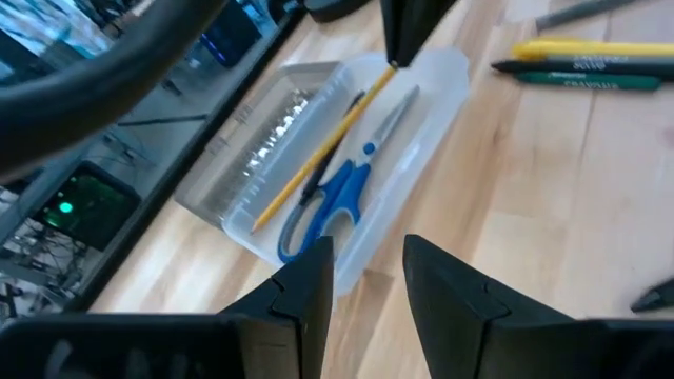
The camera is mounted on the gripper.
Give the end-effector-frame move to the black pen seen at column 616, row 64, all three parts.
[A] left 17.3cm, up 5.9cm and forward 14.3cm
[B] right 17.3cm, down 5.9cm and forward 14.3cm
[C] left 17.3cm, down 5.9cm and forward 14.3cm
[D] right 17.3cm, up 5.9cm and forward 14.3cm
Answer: [D]
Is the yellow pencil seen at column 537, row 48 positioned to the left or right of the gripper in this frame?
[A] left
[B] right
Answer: [B]
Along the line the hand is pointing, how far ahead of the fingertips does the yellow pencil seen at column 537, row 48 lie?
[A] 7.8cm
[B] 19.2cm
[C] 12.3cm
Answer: [B]
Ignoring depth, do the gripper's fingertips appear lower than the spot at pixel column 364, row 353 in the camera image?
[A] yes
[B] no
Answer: [B]
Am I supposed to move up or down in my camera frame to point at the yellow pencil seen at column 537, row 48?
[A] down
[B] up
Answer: [B]
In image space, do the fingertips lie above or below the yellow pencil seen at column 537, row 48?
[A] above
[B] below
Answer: [B]
